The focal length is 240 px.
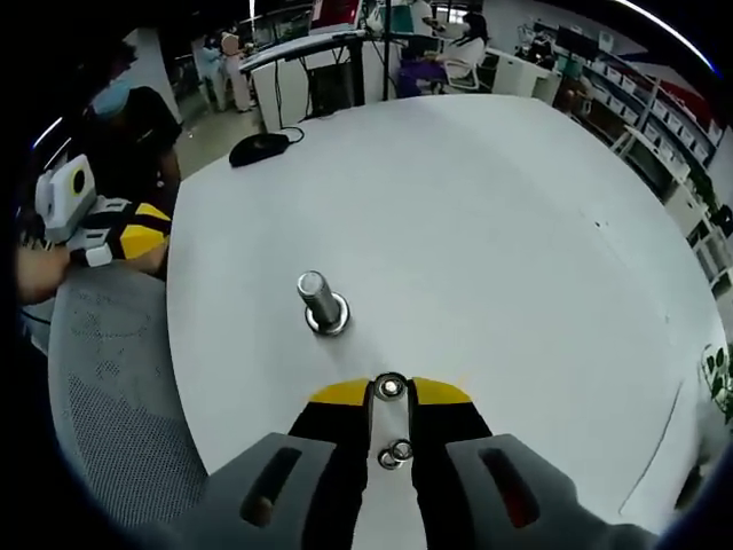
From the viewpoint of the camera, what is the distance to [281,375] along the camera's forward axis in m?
0.179

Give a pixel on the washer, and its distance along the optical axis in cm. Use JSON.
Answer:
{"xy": [391, 386], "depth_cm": 12.2}

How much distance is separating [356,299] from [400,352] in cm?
6.0

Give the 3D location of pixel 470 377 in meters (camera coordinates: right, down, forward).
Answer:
(0.073, 0.084, 0.176)

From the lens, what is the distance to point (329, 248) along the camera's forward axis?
24.3 centimetres

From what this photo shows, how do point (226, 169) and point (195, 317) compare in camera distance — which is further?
point (226, 169)

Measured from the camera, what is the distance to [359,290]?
8.59 inches

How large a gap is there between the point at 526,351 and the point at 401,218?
0.188 m

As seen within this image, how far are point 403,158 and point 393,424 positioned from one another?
0.326m

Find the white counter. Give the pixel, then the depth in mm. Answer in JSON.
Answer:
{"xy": [493, 228], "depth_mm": 253}

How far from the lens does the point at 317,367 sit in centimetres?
18.3

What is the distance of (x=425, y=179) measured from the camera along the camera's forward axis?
29.7 centimetres

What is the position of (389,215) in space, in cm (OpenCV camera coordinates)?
(1.1, -6.4, 26.3)

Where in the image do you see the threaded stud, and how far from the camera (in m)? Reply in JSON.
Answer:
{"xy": [322, 307], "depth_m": 0.159}

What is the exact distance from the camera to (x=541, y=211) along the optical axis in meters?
0.271

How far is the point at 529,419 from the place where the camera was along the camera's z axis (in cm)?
15.1

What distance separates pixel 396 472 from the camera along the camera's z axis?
13.8cm

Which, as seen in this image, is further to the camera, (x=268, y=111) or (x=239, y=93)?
(x=239, y=93)

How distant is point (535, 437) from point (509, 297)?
0.138 m

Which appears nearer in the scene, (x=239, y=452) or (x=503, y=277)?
(x=239, y=452)
